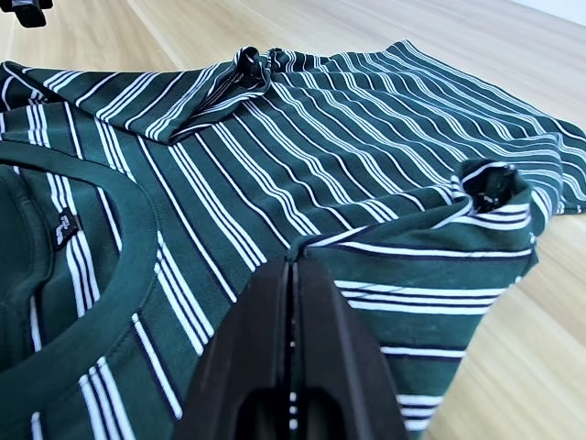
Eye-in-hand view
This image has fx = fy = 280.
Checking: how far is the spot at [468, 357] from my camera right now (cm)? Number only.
12.2
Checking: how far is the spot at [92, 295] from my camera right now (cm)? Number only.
12.6
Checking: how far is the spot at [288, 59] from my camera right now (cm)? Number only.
28.5
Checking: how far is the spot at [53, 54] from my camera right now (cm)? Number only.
28.5
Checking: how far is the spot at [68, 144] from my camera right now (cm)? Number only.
18.7
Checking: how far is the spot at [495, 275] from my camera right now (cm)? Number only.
13.3
